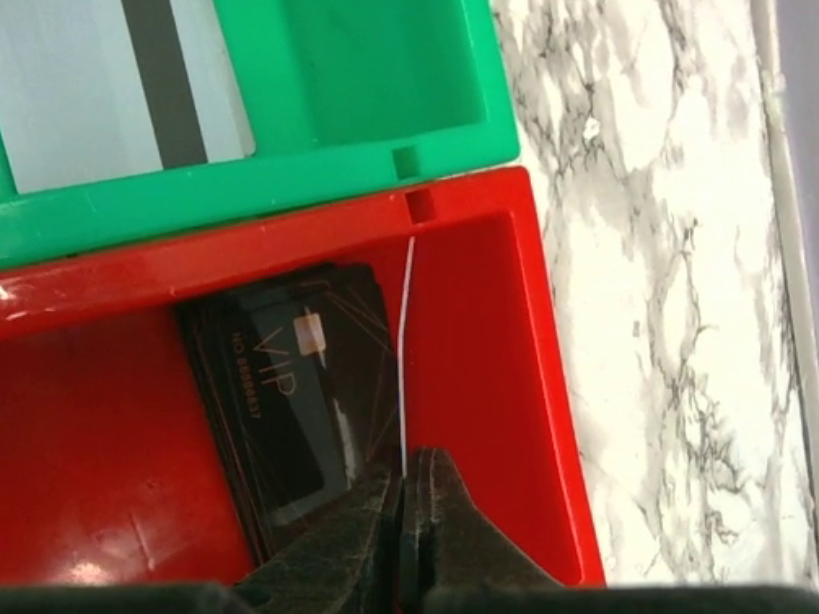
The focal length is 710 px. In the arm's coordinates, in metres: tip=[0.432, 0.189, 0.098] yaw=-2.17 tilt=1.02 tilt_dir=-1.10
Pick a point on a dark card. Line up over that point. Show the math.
Dark card: at (289, 337)
Spot straight below the gripper: (275, 430)
Error right in the picture ~ 0.004 m
Error up in the picture ~ 0.027 m
Picture right, in the arm's axes = (cos(yaw), sin(yaw)) = (cos(-2.17), sin(-2.17)) = (-0.564, -0.826)
Picture up, in the arm's axes = (-sin(yaw), cos(yaw)) = (0.826, -0.564)
Move = error right * picture right + error up * picture up = 0.004 * (-0.564, -0.826) + 0.027 * (0.826, -0.564) = (0.020, -0.019) m
Goal = tip + move = (0.432, 0.189) + (0.020, -0.019) = (0.452, 0.170) m
Distance to move = sqrt(0.020**2 + (-0.019)**2) = 0.028 m
Lined up to begin with (within 0.02 m)? 0.028 >= 0.02, so no
